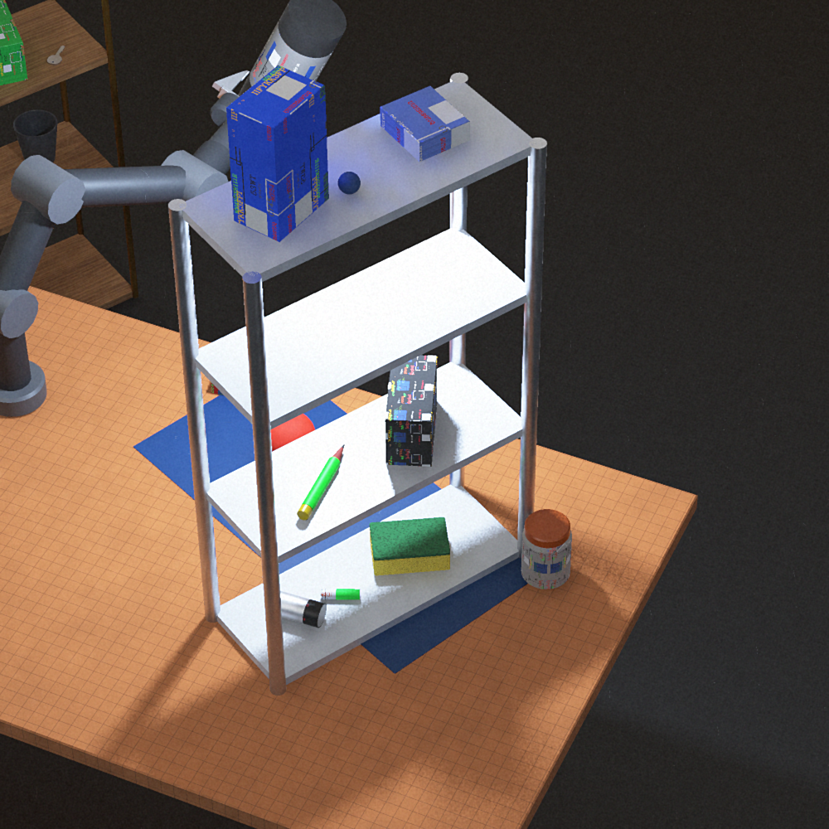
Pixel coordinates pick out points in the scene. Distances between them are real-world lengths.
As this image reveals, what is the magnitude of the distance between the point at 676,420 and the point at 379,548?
122.4 cm

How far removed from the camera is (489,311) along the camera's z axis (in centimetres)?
327.6

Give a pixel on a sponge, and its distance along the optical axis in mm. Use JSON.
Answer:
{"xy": [409, 545], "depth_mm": 3573}

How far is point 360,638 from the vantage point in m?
3.51

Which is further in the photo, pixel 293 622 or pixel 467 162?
pixel 293 622

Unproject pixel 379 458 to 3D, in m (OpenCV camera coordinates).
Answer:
(-0.044, 0.054, 3.420)

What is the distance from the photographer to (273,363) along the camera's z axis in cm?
321.4

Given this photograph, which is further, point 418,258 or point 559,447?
point 559,447

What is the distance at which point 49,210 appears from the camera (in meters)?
3.65

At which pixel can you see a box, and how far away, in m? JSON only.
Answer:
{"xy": [424, 123], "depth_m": 3.124}

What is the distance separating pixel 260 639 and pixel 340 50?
2.17 metres

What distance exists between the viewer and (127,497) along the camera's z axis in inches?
145.94

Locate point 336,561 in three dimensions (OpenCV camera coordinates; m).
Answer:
(-0.102, 0.193, 3.603)

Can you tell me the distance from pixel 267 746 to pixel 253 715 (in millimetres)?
53

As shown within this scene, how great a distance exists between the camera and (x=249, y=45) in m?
5.45

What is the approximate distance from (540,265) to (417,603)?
0.53 m

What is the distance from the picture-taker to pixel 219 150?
12.554 ft

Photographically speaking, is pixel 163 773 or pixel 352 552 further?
pixel 352 552

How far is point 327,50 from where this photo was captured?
3868 millimetres
